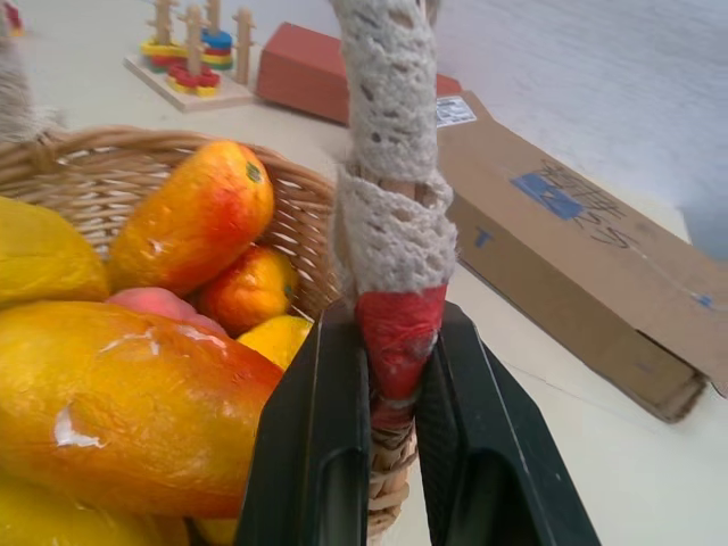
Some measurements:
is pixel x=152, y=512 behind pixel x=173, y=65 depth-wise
No.
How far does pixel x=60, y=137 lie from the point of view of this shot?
The depth is 208 millimeters.
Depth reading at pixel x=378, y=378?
72 millimeters, roughly.
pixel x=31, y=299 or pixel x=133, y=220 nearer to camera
Going with pixel x=31, y=299.
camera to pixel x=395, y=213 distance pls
About 63 millimeters from the camera.
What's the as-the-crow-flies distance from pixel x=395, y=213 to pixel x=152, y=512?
That's roughly 108 millimeters.
